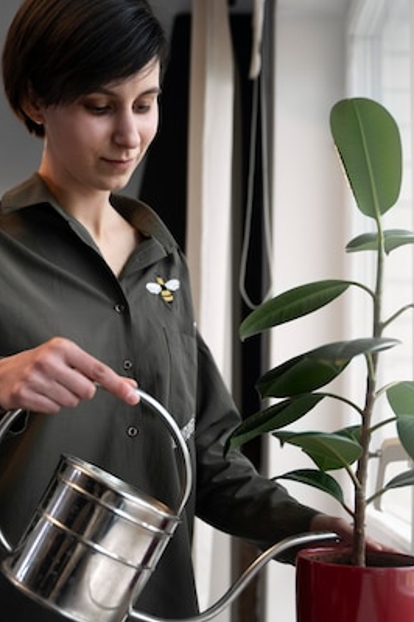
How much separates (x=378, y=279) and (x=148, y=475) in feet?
1.17

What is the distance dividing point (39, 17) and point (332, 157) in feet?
4.35

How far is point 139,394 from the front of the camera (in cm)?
75

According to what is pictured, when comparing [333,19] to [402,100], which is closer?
[402,100]

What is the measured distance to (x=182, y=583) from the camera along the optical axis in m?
1.06

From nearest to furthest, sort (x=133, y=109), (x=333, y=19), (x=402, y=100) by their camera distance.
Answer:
1. (x=133, y=109)
2. (x=402, y=100)
3. (x=333, y=19)

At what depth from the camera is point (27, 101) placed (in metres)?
1.10

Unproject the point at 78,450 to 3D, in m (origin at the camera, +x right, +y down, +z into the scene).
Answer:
(-0.14, 0.15, 1.01)

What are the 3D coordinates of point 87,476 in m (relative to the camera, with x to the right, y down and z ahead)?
(-0.09, 0.13, 0.72)

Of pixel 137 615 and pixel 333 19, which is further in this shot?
pixel 333 19

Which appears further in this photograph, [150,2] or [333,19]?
[333,19]

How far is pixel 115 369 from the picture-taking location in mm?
1040

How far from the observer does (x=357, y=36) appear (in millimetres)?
2263

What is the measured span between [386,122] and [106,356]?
15.4 inches

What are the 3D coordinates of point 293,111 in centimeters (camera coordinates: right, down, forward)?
(21, -49, 230)

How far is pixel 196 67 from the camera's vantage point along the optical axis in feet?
7.98

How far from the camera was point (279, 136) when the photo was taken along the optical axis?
2287 mm

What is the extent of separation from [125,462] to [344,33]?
1.60 meters

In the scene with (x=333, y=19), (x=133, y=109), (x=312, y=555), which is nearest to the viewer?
(x=312, y=555)

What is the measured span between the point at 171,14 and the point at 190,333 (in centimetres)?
246

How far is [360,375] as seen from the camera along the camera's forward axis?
2.19 meters

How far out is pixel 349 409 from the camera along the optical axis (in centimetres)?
217

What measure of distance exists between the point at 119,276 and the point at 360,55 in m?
1.36
